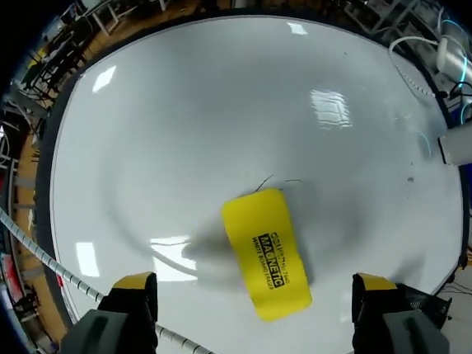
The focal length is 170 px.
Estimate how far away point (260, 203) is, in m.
0.129
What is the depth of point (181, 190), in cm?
15.1
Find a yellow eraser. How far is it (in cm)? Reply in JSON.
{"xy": [259, 226], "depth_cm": 12.8}
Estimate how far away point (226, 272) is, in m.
0.150
